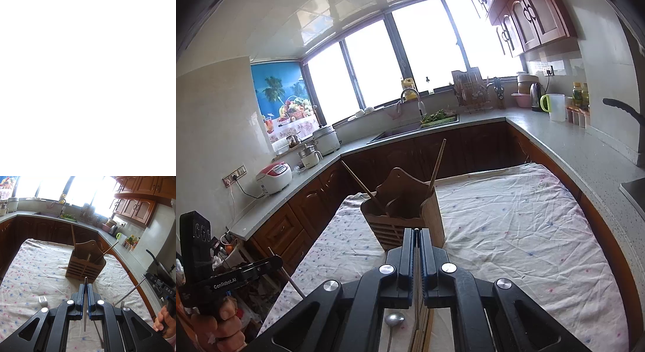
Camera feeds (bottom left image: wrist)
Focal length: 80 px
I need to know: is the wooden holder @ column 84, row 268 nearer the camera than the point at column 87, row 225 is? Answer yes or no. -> Yes.
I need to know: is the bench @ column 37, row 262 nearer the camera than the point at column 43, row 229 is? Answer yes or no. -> Yes.
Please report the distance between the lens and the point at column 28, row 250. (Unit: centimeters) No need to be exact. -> I'd estimate 40 cm.
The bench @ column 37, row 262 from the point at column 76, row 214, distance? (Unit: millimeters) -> It's about 1535 mm.
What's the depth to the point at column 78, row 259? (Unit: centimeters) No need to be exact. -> Around 32 cm.
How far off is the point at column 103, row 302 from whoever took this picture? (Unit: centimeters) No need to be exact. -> Around 7 cm.
